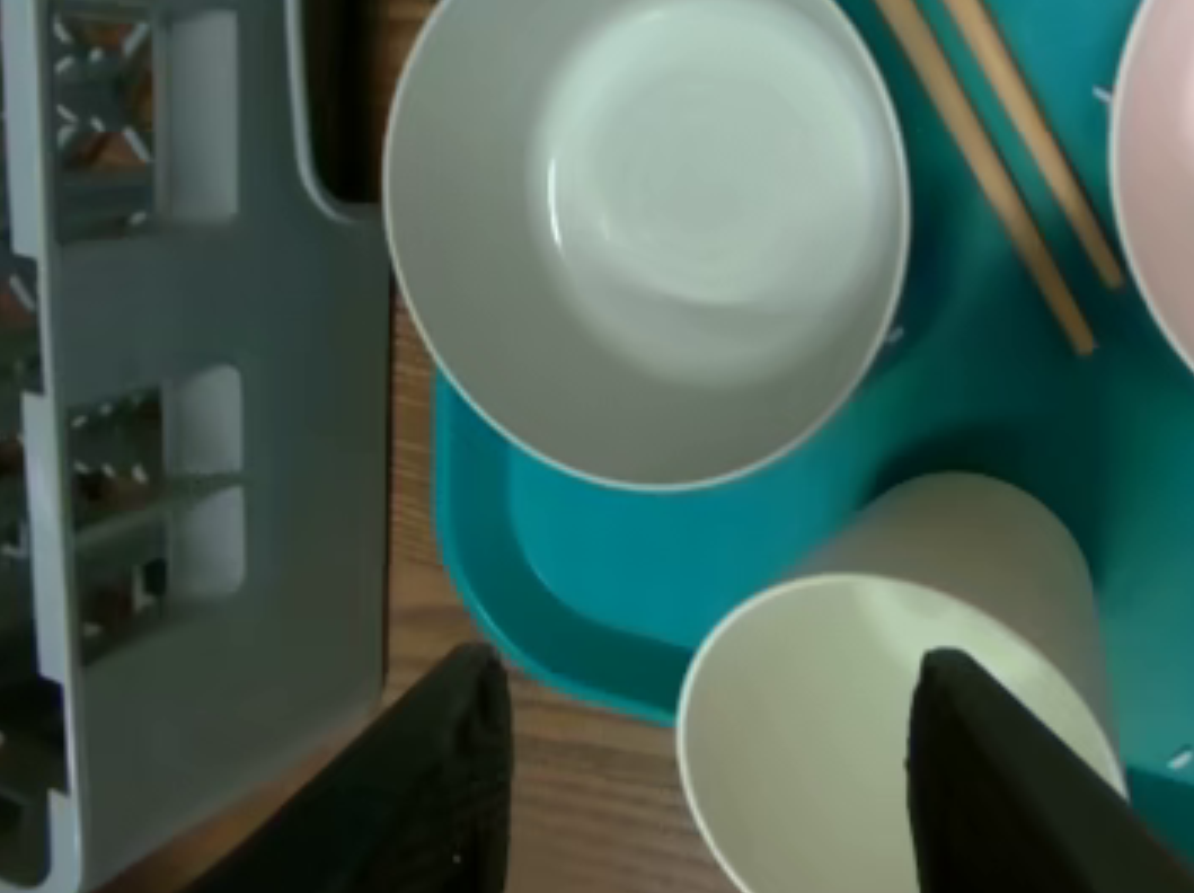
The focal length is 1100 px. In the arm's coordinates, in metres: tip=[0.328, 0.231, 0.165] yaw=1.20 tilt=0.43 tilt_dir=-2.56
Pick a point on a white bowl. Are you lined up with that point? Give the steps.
White bowl: pixel (651, 177)
Where the gripper would land: (972, 330)
Gap right in the picture: about -0.080 m
Gap up in the picture: about 0.032 m
Picture right, in the arm's axes = (cos(yaw), sin(yaw)) = (cos(1.20), sin(1.20)) = (0.362, 0.932)
Picture up, in the arm's axes = (-sin(yaw), cos(yaw)) = (-0.932, 0.362)
Move = gap right * picture right + gap up * picture up = -0.080 * (0.362, 0.932) + 0.032 * (-0.932, 0.362) = (-0.059, -0.063) m
Goal = tip + move = (0.328, 0.231) + (-0.059, -0.063) = (0.269, 0.168) m
Distance to move = sqrt((-0.059)^2 + (-0.063)^2) = 0.086 m
Lined up (within 0.02 m)? 0.086 >= 0.02, so no
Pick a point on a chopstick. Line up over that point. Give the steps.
Chopstick: pixel (989, 160)
Where the gripper would land: (972, 330)
Gap right in the picture: about 0.002 m
Gap up in the picture: about 0.038 m
Picture right, in the arm's axes = (cos(yaw), sin(yaw)) = (cos(1.20), sin(1.20)) = (0.362, 0.932)
Picture up, in the arm's axes = (-sin(yaw), cos(yaw)) = (-0.932, 0.362)
Move = gap right * picture right + gap up * picture up = 0.002 * (0.362, 0.932) + 0.038 * (-0.932, 0.362) = (-0.035, 0.016) m
Goal = tip + move = (0.328, 0.231) + (-0.035, 0.016) = (0.293, 0.247) m
Distance to move = sqrt((-0.035)^2 + 0.016^2) = 0.038 m
Lined up before the move (within 0.02 m)? 0.038 >= 0.02, so no
